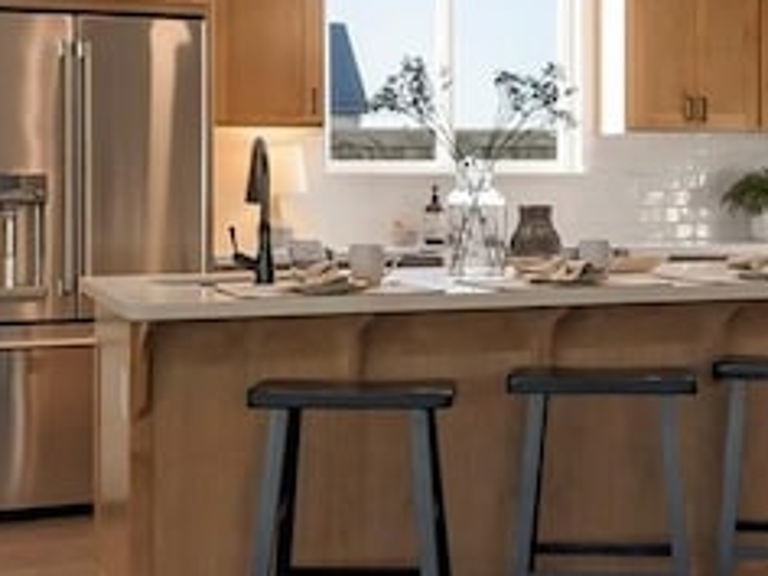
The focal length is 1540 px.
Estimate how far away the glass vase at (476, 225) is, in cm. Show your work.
Edge pixels: (477, 157), (477, 279)
Real size ≈ 31.0 cm
Size in pixels = 279 − 157 = 122 px
Distance from the camera = focal length × real size ÷ size in pixels = 1540 × 31.0 ÷ 122 = 391.3 cm
